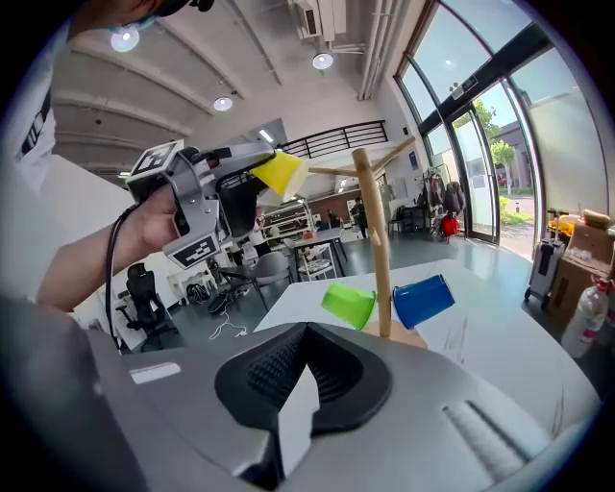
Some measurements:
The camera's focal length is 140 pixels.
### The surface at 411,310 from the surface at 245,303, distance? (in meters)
about 2.57 metres

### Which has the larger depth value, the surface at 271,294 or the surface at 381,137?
the surface at 381,137

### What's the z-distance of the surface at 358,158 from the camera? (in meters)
about 0.16 metres

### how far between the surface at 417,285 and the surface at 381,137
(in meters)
about 5.55 metres

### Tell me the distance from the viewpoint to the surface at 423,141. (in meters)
about 2.54 metres

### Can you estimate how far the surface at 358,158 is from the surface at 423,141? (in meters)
about 4.51 metres

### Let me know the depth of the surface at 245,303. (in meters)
about 2.29 metres

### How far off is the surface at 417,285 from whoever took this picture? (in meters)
about 0.18 metres

